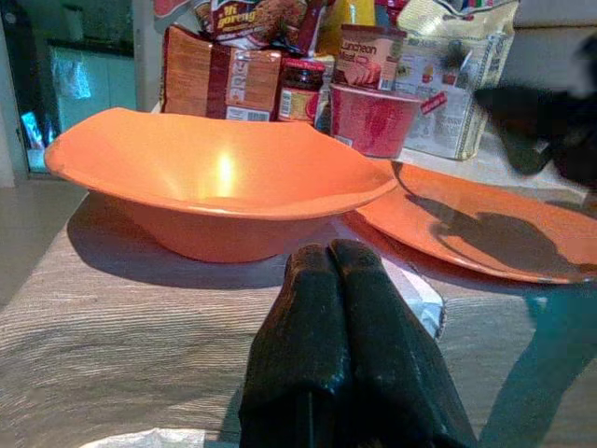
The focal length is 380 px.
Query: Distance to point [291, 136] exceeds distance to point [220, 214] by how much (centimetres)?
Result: 15.3
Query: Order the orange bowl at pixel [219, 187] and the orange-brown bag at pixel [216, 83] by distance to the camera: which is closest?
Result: orange bowl
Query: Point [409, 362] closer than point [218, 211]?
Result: Yes.
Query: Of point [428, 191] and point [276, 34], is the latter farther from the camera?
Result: Yes.
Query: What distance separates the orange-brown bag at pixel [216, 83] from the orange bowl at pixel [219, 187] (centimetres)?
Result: 27.4
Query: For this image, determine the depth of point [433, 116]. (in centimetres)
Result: 51.9
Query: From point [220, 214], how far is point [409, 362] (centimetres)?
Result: 9.2
